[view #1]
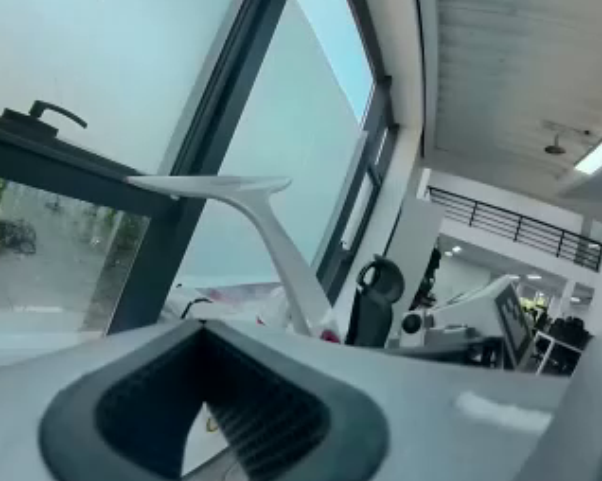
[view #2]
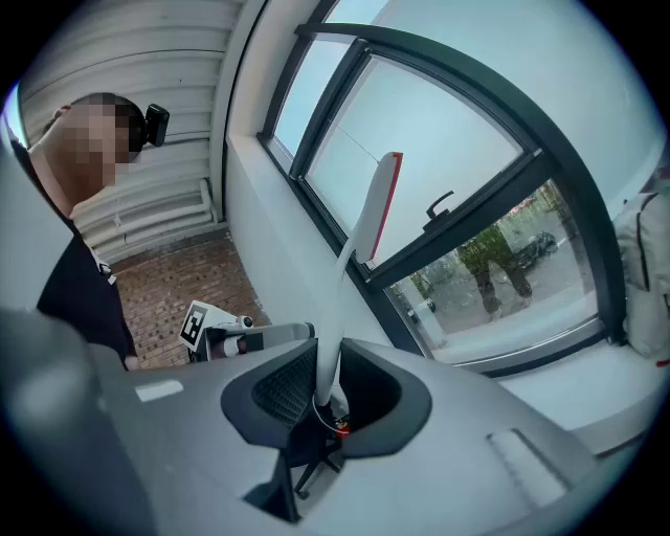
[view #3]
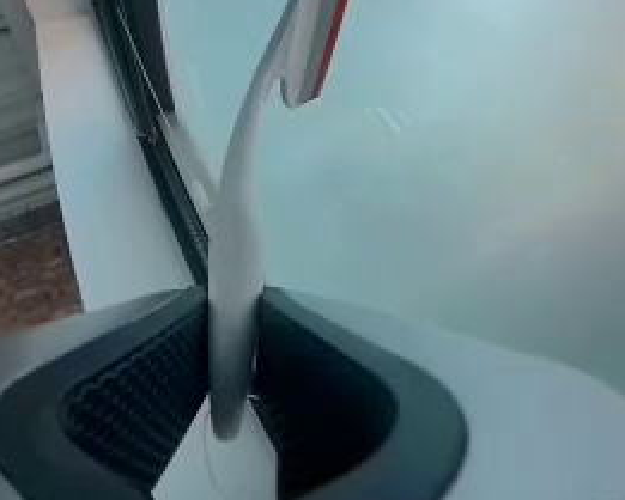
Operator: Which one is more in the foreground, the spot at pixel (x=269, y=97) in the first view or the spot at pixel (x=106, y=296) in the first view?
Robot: spot at pixel (x=106, y=296) in the first view
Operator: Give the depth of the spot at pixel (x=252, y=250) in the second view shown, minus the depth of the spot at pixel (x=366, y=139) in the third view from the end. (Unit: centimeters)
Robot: -118
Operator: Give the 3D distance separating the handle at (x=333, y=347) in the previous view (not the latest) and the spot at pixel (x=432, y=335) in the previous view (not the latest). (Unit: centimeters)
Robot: 93
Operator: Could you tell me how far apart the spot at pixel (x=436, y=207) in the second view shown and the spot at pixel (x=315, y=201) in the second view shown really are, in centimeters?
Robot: 61
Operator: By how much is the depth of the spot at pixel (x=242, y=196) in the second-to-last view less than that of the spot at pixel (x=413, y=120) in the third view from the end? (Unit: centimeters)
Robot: 199
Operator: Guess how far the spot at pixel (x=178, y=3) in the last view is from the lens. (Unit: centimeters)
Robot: 42
